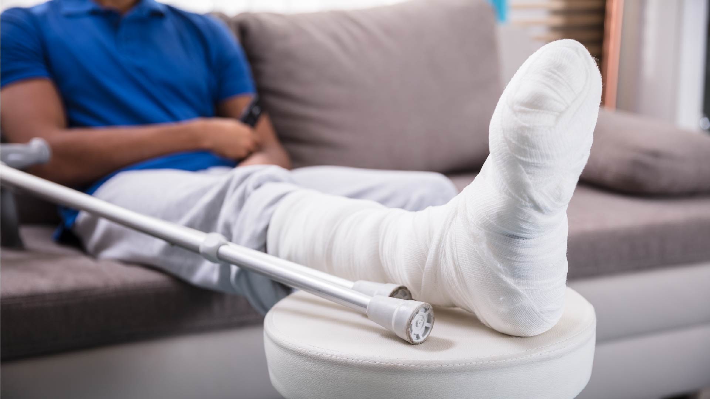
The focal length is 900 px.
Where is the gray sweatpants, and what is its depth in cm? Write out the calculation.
Pixel: (235, 214)
Edge pixels: (79, 236), (451, 182)
Apparent size = sqrt((451 - 79)^2 + (236 - 182)^2) = 376 px
Actual size ≈ 58.1 cm
Depth = focal length * actual size / apparent size = 900 * 58.1 / 376 = 139.1 cm
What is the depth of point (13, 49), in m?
1.604
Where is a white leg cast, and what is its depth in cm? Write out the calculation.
Pixel: (483, 218)
Edge pixels: (349, 278), (596, 113)
Apparent size = sqrt((596 - 349)^2 + (278 - 113)^2) = 297 px
Actual size ≈ 33.9 cm
Depth = focal length * actual size / apparent size = 900 * 33.9 / 297 = 102.7 cm
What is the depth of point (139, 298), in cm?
139.0
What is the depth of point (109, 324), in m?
1.380
